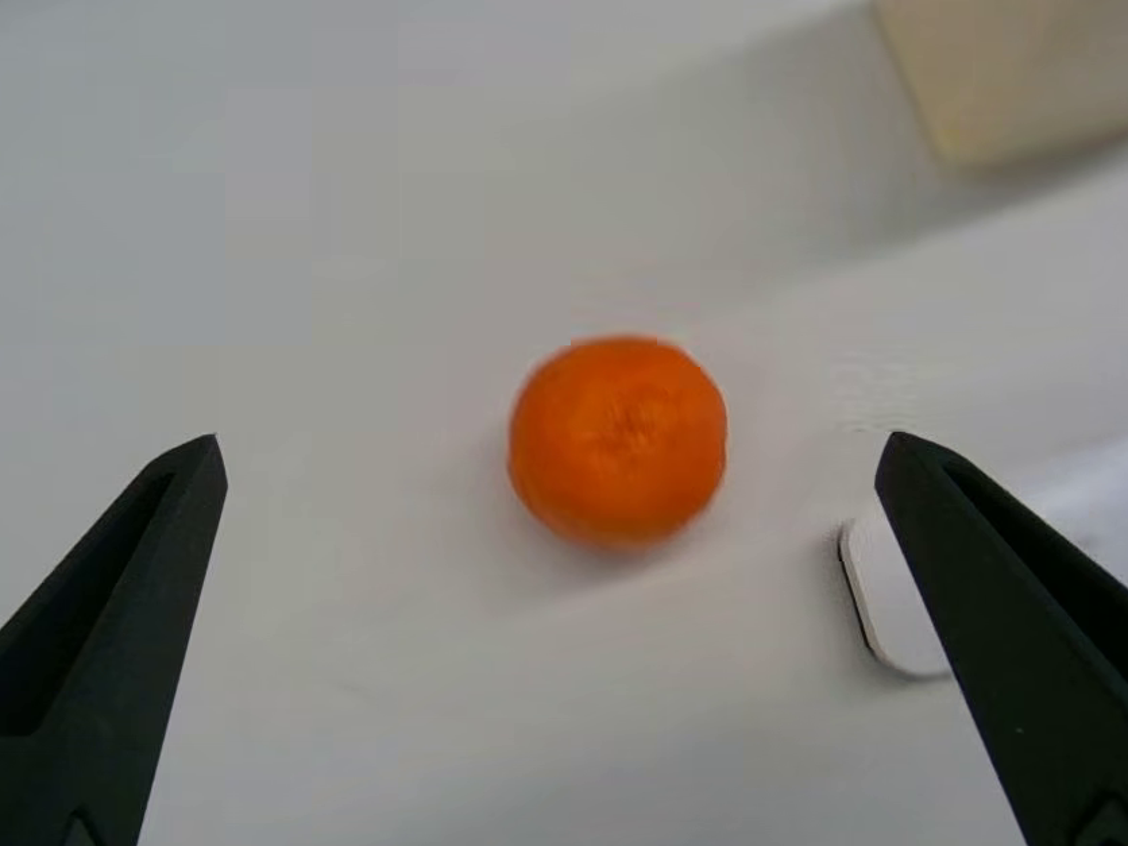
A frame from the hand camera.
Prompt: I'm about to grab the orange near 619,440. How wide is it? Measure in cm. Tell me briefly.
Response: From the image, the width of the orange near 619,440 is estimated at 6.8cm.

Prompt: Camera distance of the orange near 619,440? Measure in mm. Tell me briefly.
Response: Measured from the camera, the orange near 619,440 is 261mm away.

